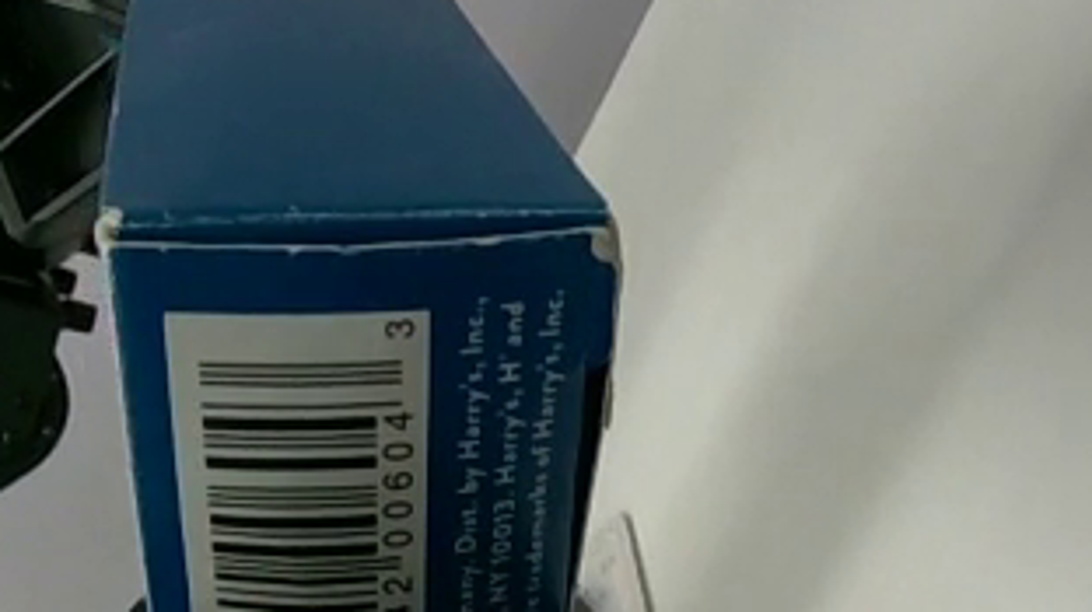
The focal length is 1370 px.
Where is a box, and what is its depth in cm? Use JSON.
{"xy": [355, 246], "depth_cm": 8.8}
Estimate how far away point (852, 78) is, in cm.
56.4
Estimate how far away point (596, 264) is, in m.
0.089
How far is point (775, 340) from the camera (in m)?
0.555
